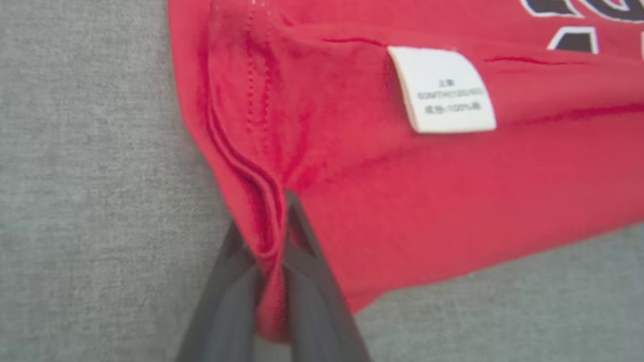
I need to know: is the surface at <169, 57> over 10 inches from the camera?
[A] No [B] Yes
A
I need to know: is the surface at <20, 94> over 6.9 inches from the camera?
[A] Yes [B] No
B
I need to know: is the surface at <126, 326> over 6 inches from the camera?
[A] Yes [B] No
B
